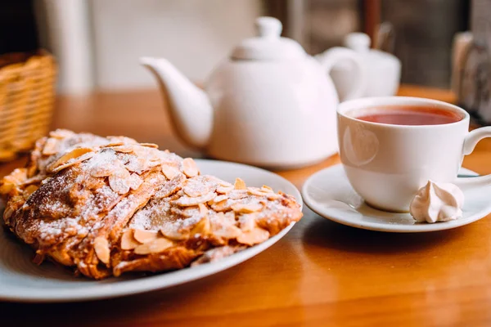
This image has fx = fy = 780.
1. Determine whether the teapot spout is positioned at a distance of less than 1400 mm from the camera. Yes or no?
Yes
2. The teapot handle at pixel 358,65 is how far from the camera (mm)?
751
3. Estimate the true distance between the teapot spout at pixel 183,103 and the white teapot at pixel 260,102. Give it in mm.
69
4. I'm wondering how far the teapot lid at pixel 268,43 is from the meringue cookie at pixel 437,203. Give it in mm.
247
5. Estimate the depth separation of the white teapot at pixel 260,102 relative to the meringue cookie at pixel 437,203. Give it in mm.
151
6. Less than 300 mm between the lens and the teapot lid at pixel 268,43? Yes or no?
No
